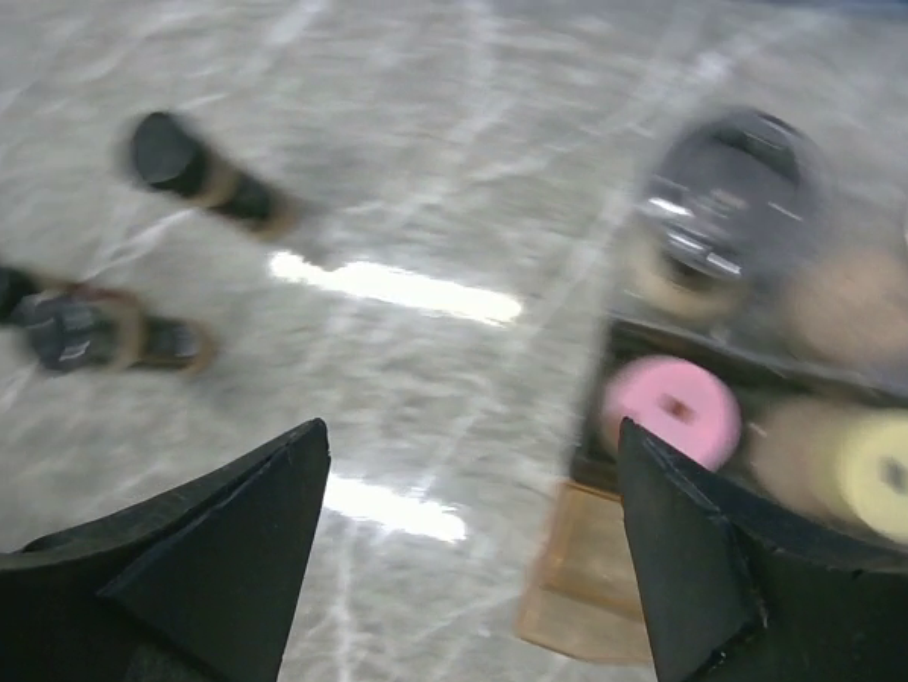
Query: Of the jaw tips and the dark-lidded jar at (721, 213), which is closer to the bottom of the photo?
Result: The jaw tips
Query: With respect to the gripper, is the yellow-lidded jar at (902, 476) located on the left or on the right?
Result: right
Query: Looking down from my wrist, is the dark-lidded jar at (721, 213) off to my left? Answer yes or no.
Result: No
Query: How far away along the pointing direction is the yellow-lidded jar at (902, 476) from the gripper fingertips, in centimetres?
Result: 2.9
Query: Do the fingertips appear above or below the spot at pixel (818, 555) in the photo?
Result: Above
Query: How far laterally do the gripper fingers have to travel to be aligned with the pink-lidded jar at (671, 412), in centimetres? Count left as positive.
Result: -7.7
